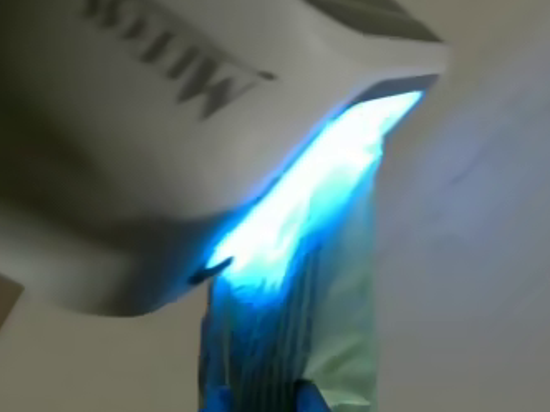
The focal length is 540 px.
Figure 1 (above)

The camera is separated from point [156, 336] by 12 inches.
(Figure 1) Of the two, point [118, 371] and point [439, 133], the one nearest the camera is point [439, 133].
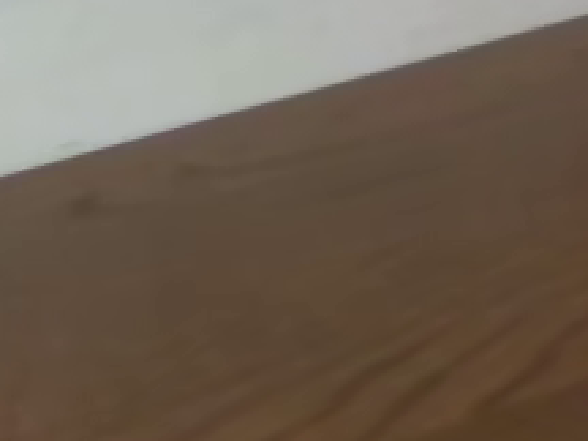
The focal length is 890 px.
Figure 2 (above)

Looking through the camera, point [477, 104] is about 23 inches away.
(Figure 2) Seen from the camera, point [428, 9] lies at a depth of 26 inches.
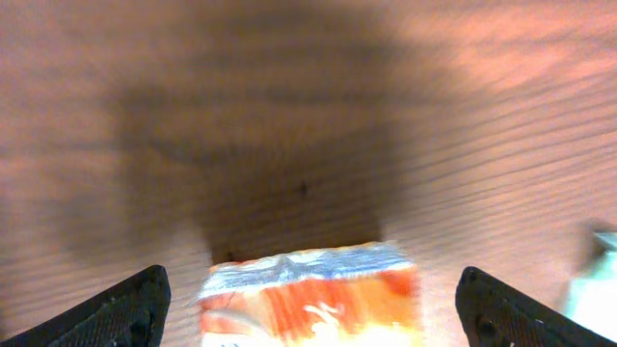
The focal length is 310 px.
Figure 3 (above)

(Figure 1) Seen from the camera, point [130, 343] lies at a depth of 12 inches.
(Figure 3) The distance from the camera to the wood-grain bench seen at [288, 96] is 5 inches.
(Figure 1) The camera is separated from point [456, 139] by 8 inches.
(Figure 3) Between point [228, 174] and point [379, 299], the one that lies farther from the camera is point [228, 174].
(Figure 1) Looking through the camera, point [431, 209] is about 9 inches away.
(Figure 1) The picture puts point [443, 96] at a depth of 8 inches.
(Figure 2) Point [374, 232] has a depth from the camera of 19 inches.
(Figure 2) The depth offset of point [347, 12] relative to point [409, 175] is 4 inches.
